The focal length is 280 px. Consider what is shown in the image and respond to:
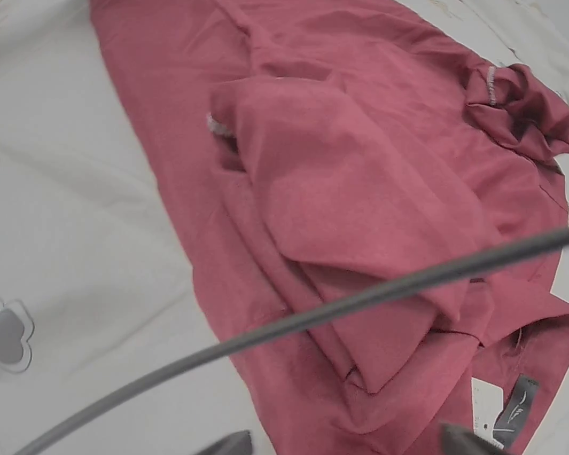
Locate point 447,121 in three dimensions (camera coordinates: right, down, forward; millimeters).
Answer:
(142, -105, 227)

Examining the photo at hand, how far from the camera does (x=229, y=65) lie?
0.663ft

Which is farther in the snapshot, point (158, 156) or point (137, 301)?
point (158, 156)

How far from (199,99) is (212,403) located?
0.177m

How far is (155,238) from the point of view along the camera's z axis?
142 millimetres

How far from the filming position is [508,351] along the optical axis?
0.127 m

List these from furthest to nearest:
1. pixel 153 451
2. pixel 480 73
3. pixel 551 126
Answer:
pixel 480 73, pixel 551 126, pixel 153 451

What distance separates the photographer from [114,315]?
0.122m

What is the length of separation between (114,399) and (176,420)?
0.102 ft

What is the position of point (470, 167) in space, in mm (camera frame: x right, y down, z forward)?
(151, -58, 203)

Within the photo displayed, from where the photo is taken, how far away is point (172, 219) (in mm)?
147

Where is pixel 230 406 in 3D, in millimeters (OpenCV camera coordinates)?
(-28, 79, 110)

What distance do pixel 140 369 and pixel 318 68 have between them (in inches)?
8.67

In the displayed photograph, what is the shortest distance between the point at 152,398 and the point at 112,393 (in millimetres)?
20

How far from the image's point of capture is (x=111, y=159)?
0.527 feet

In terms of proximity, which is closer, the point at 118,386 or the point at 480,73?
the point at 118,386

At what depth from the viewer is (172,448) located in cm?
9.8

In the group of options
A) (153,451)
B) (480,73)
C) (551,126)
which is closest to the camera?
(153,451)

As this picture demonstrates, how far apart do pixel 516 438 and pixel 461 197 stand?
0.468 ft

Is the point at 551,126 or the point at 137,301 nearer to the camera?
the point at 137,301

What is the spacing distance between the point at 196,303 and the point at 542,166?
0.347m

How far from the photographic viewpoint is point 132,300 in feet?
0.416

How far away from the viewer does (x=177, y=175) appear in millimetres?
155
